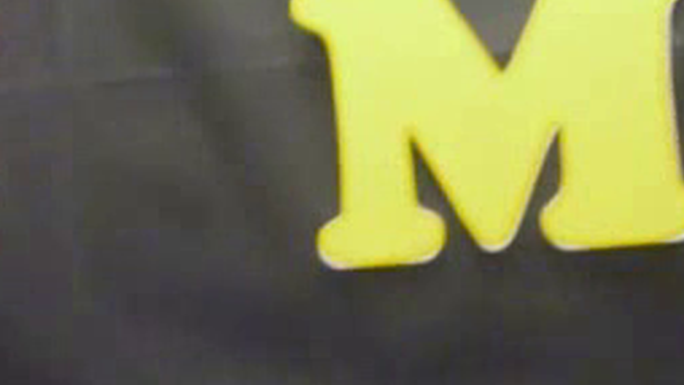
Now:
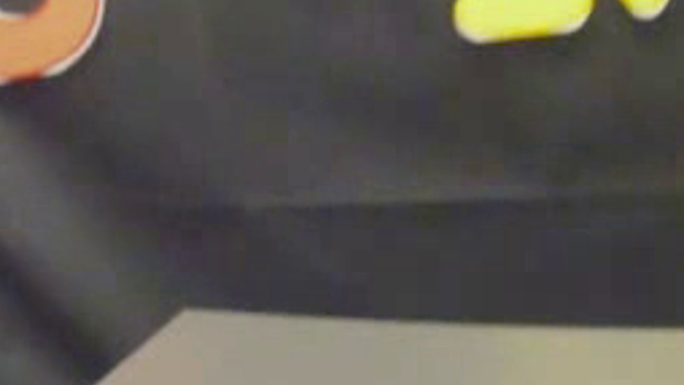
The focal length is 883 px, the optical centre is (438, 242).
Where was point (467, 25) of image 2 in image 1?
[328, 253]
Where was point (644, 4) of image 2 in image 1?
[493, 238]
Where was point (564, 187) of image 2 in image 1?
out of view
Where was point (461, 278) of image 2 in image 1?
out of view
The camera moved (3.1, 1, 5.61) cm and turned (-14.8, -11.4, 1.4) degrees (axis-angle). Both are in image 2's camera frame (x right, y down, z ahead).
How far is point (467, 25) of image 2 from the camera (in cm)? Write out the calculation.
Match in image 1: (328, 253)
Lens distortion: too large to triangulate
Depth ≈ 74.4 cm
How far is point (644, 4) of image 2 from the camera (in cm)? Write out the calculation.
Match in image 1: (493, 238)
Lens distortion: too large to triangulate
Depth ≈ 70.0 cm
